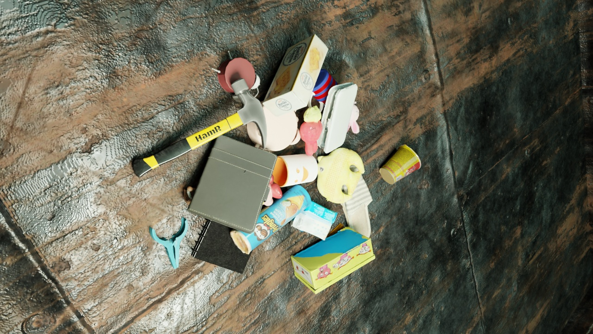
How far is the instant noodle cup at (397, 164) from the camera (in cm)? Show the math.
Edge pixels: (414, 151), (386, 182)
Actual size ~ 13.9 cm
Size in pixels = sqrt((414 - 386)**2 + (182 - 151)**2) = 42 px
Focal length ~ 430 px
Distance = focal length * actual size / size in pixels = 430 * 13.9 / 42 = 142.3 cm
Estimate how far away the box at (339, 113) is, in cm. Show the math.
Edge pixels: (344, 83), (328, 153)
Actual size ~ 20.2 cm
Size in pixels = sqrt((344 - 328)**2 + (153 - 83)**2) = 72 px
Distance = focal length * actual size / size in pixels = 430 * 20.2 / 72 = 120.6 cm
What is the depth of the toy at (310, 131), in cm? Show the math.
Edge pixels: (317, 106), (305, 154)
Actual size ~ 13.3 cm
Size in pixels = sqrt((317 - 305)**2 + (154 - 106)**2) = 49 px
Distance = focal length * actual size / size in pixels = 430 * 13.3 / 49 = 116.7 cm
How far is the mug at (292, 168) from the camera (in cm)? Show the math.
Edge pixels: (273, 170), (318, 170)
Actual size ~ 12.2 cm
Size in pixels = 318 - 273 = 45 px
Distance = focal length * actual size / size in pixels = 430 * 12.2 / 45 = 116.6 cm
